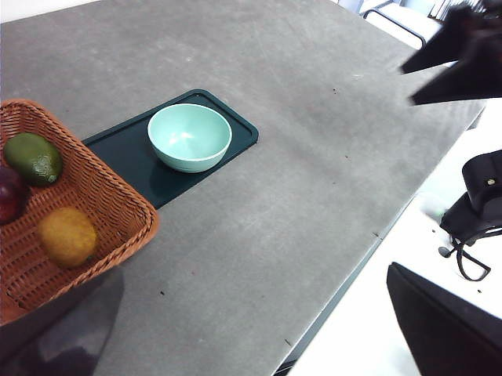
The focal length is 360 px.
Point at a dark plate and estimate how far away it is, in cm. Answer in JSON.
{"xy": [126, 150], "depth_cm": 55.0}
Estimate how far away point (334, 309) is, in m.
0.46
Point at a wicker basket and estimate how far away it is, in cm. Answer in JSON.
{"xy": [118, 204], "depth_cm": 43.7}
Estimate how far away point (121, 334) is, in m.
0.39
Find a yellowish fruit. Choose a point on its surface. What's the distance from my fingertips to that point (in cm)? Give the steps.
Where the fingertips would meet: pixel (259, 273), depth ≈ 12.3 cm
Yellowish fruit: pixel (67, 236), depth ≈ 38.7 cm
Ahead = object depth − fingertip depth = 38.7 − 12.3 = 26.4 cm
Right of the fingertips ≈ -20.5 cm
Down from the fingertips ≈ 2.2 cm
Total distance = √(ahead² + right² + down²) = √(26.4² + (-20.5)² + 2.2²) = 33.5 cm
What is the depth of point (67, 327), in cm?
9.2
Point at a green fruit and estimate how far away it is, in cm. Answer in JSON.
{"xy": [34, 157], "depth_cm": 43.6}
